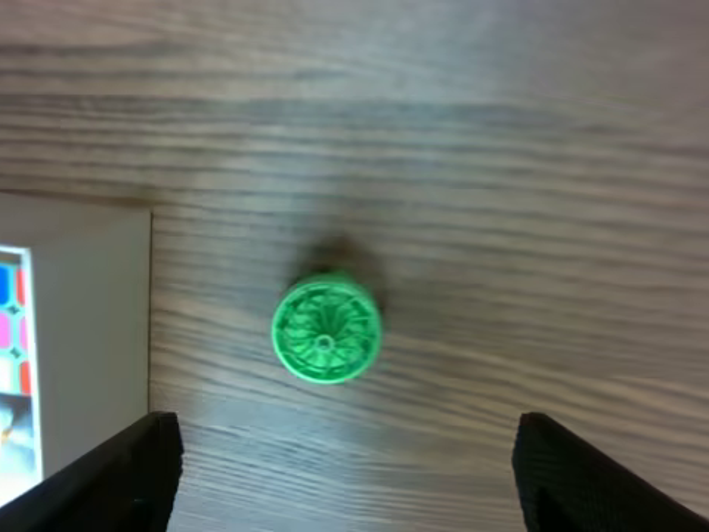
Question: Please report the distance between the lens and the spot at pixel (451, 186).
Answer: The camera is 22.7cm from the spot at pixel (451, 186).

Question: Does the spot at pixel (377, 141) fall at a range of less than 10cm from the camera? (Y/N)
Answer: N

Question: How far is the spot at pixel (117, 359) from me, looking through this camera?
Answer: 21.2cm from the camera.

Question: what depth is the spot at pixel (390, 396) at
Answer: Somewhere near 25.3cm.

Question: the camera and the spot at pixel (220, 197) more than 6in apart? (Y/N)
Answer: Y

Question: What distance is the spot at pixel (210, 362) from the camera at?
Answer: Roughly 25.0cm from the viewpoint.

